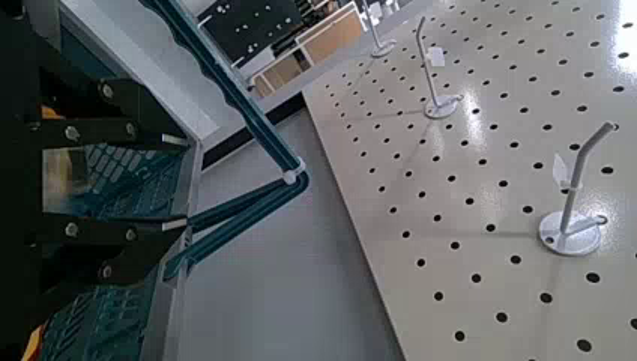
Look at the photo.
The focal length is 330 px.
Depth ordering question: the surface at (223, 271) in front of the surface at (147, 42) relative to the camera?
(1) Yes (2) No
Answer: 1
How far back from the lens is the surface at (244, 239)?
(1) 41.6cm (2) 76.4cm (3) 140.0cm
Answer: 1
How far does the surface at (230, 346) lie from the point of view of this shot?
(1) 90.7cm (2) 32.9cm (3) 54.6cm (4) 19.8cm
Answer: 2
